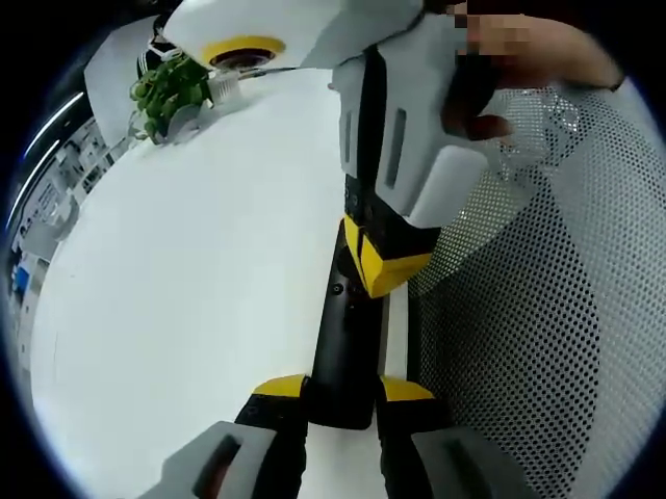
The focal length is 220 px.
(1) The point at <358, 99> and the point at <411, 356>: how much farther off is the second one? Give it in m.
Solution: 0.062 metres
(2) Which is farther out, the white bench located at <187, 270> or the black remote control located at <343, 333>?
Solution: The white bench
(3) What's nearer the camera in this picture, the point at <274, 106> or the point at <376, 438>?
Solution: The point at <376, 438>
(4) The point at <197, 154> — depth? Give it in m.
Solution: 0.302 metres
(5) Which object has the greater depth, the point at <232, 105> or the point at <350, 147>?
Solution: The point at <232, 105>
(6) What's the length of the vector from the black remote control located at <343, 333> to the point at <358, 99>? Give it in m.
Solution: 0.126 metres
